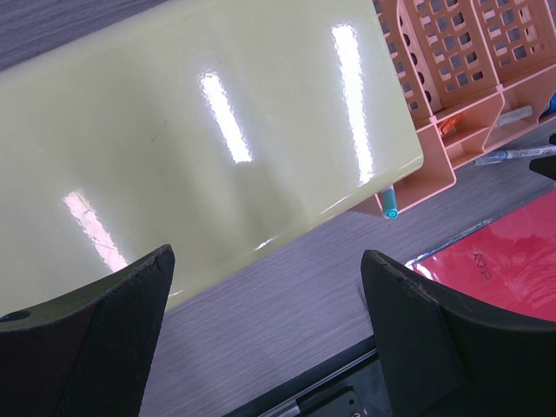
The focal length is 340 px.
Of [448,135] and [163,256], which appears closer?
[163,256]

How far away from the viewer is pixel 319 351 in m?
0.408

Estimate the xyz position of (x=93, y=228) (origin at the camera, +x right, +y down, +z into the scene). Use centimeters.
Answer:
(-9.6, 0.9, 17.5)

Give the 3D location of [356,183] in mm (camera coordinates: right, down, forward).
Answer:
(48, -16, 209)

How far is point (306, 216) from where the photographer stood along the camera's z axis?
20.4 cm

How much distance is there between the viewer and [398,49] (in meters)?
0.324

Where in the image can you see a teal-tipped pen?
(387, 201)

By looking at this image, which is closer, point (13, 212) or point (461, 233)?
point (13, 212)

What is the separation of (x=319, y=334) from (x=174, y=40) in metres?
0.347

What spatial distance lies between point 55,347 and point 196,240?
0.403 ft

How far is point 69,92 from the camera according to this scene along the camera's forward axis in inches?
6.46

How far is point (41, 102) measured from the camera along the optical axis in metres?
0.162

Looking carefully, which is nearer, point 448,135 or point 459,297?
point 459,297

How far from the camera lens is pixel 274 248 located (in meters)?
0.204

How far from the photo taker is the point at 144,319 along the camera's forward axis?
0.371 feet

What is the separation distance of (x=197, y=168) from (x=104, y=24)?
0.861 feet

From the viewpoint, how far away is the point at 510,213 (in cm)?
44.1

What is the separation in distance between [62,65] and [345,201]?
0.166 metres
